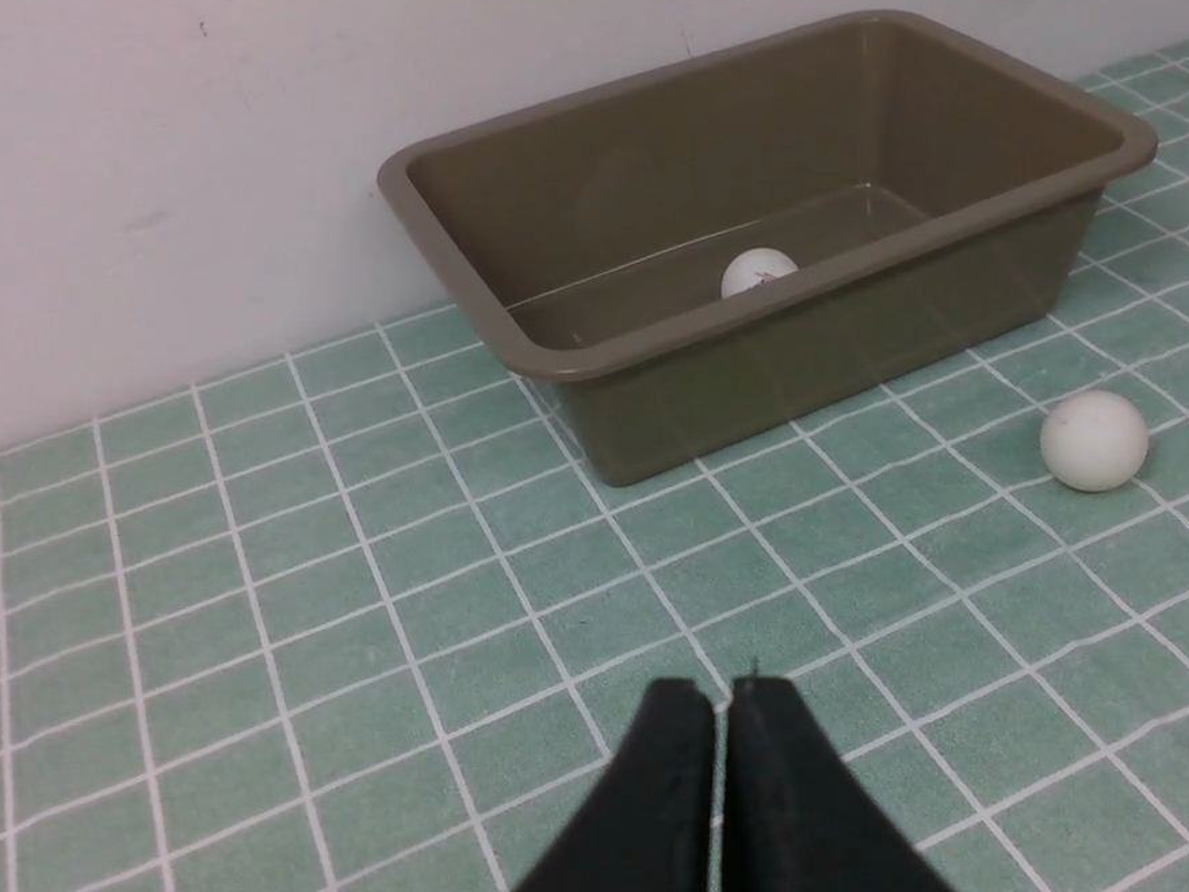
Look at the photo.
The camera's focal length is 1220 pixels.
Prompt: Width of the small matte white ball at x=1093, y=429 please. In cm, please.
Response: Maybe 4.0 centimeters.

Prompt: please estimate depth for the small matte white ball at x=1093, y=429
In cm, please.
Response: That's 47.6 centimeters.

